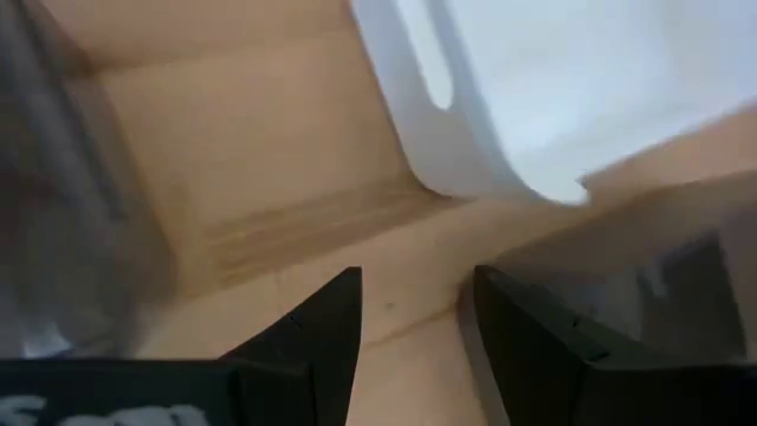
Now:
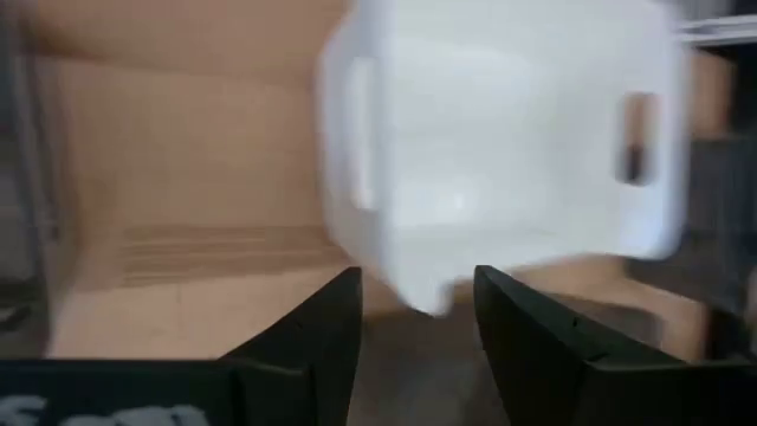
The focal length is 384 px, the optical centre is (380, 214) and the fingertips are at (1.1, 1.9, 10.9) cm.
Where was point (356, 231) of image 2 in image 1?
[444, 140]
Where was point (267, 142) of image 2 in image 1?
[322, 99]
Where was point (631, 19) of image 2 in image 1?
out of view
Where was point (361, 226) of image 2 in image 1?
[448, 128]
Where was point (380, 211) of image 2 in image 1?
[465, 96]
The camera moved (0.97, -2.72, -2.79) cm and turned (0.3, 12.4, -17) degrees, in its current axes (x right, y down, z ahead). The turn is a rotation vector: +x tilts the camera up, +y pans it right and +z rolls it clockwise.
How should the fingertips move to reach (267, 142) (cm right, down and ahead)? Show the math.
Same point in image 1: (322, 99)
Lens distortion: small
Without the rotation = (322, 99) rotated by (-0.3, -12.4, 17) degrees = (273, 71)
Disparity in y = 71 − 142 = -71 px
Pixels from centre = 71 − 214 = -143 px
Depth = (focal length × move down − pixels from centre × move ahead) / disparity = (384 × (-2.72) − (-143) × (-2.79)) / (-71) = (-1044.48 − 398.97) / (-71) = -1443.45 / (-71) = 20.3 cm
Right of the camera = (x − centre x) × depth / focal length = (267 − 380) × 20.3 / 384 = -6.0 cm
Down from the camera = (y − centre y) × depth / focal length = (142 − 214) × 20.3 / 384 = -3.8 cm
Offset = (right, down, depth) − fingertips = (-6.0, -3.8, 20.3) − (1.1, 1.9, 10.9) = (-7.1, -5.7, 9.4) cm
Is that point where the fingertips would close? no
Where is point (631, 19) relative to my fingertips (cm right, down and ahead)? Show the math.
Same point in image 1: out of view, so can't triangulate
Estimated depth ≈ 22.0 cm
Right of the camera ≈ 14.6 cm
Down from the camera ≈ -11.3 cm
Offset = (right, down, depth) − fingertips = (14.6, -11.3, 22.0) − (1.1, 1.9, 10.9) = (13.5, -13.2, 11.1) cm
Is that point where the fingertips would close? no
